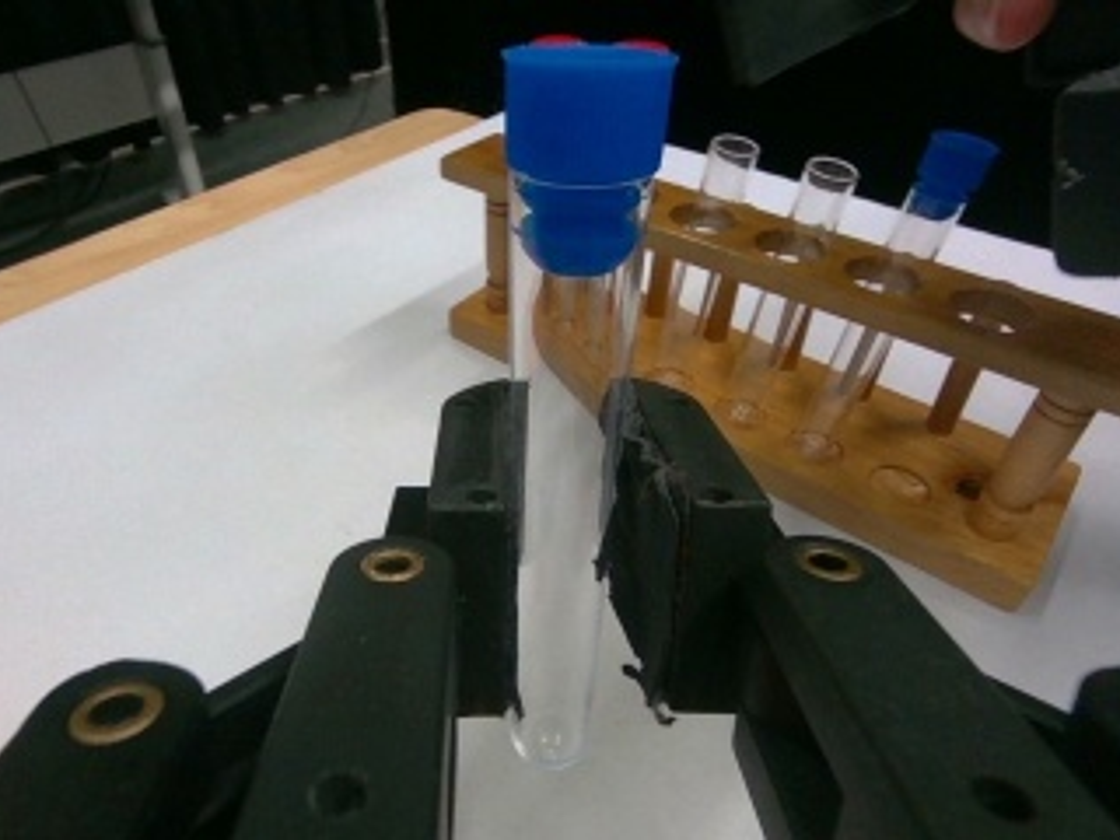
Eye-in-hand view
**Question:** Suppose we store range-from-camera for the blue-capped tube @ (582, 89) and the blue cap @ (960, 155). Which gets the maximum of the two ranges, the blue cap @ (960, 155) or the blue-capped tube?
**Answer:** the blue cap

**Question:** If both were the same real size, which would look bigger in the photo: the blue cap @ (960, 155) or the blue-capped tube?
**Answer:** the blue-capped tube

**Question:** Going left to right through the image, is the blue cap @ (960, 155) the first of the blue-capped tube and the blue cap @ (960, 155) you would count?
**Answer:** no

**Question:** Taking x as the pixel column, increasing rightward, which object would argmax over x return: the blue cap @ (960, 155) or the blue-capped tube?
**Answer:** the blue cap

